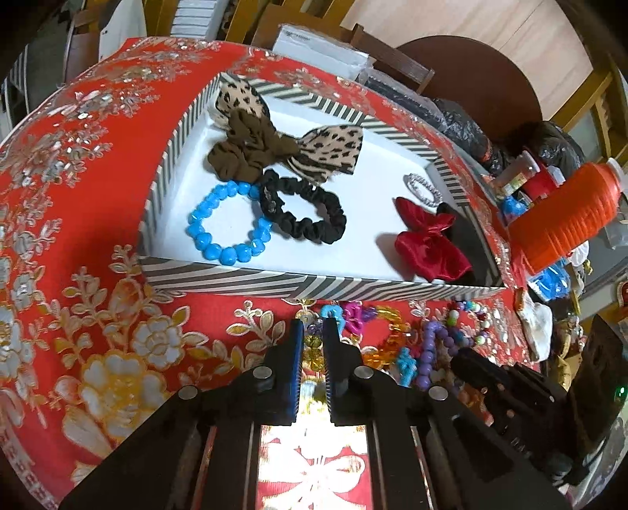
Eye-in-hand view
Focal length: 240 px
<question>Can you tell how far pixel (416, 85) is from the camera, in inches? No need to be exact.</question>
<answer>about 30 in</answer>
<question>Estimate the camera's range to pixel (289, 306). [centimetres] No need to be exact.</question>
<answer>about 14 cm</answer>
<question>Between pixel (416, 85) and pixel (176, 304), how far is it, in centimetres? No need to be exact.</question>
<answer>about 114 cm</answer>
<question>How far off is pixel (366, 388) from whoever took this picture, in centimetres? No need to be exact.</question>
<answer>about 7 cm</answer>
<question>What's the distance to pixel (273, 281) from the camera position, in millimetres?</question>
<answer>about 111 mm</answer>
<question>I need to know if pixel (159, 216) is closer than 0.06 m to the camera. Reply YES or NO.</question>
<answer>NO</answer>
